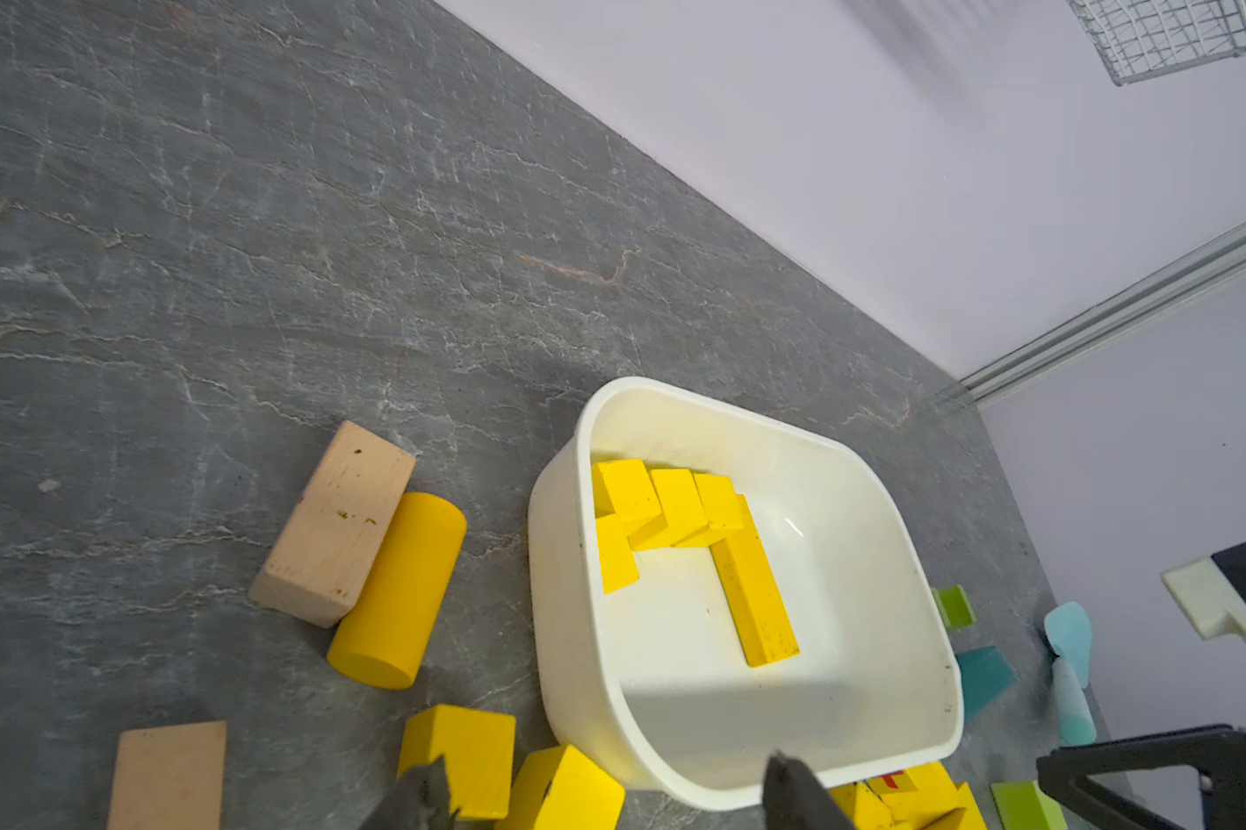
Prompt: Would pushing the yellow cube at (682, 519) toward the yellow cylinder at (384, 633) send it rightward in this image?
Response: no

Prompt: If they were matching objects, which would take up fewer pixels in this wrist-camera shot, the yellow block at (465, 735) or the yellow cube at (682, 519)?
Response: the yellow cube

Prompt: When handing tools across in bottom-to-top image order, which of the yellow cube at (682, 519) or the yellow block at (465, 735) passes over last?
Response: the yellow cube

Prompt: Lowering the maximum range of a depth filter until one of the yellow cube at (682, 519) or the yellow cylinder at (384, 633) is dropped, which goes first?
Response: the yellow cube

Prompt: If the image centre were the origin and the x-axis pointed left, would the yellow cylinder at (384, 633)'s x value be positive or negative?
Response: positive

